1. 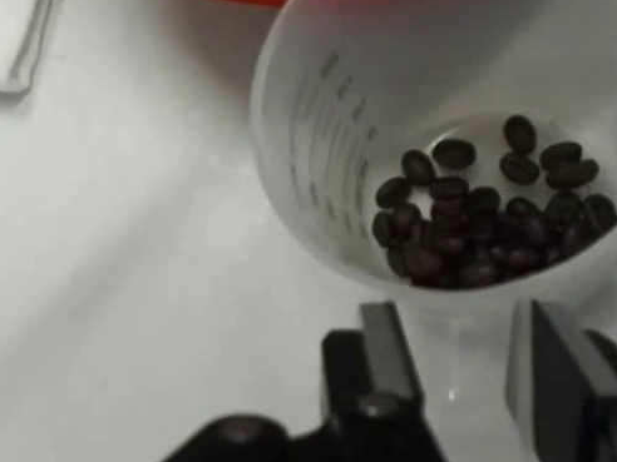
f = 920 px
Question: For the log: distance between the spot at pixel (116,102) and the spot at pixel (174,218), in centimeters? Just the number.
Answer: 4.8

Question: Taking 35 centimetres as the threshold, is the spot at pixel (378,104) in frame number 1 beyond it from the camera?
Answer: no

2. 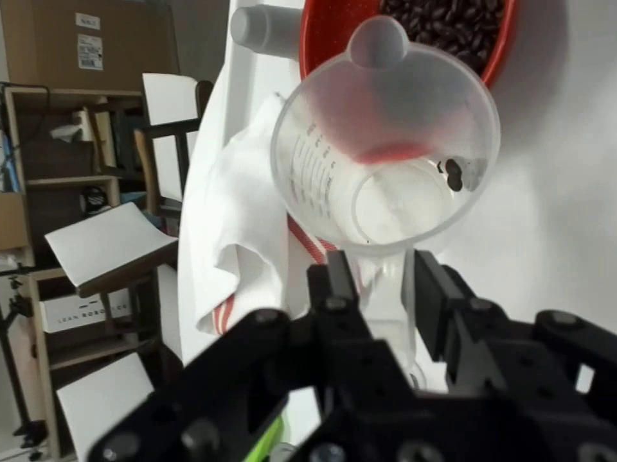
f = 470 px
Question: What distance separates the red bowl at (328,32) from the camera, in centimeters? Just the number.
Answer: 34.9

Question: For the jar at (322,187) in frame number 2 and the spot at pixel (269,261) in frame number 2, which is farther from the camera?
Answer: spot at pixel (269,261) in frame number 2

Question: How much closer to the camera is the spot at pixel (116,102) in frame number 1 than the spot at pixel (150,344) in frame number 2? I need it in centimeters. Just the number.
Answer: 148.4

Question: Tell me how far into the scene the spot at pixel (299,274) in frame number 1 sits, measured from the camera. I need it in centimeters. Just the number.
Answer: 26.8

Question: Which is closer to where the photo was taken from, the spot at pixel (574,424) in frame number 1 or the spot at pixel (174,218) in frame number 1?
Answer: spot at pixel (574,424) in frame number 1

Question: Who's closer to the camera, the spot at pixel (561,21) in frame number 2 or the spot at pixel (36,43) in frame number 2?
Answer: spot at pixel (561,21) in frame number 2

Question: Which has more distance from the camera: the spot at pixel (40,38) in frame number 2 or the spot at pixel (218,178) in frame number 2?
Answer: spot at pixel (40,38) in frame number 2

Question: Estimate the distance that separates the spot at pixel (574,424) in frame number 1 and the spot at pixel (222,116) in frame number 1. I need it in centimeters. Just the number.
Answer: 17.8

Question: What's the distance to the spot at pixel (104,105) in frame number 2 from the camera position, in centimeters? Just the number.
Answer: 186.8

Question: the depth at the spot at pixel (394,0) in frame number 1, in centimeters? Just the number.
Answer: 20.4

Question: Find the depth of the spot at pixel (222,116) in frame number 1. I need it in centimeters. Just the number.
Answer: 29.0

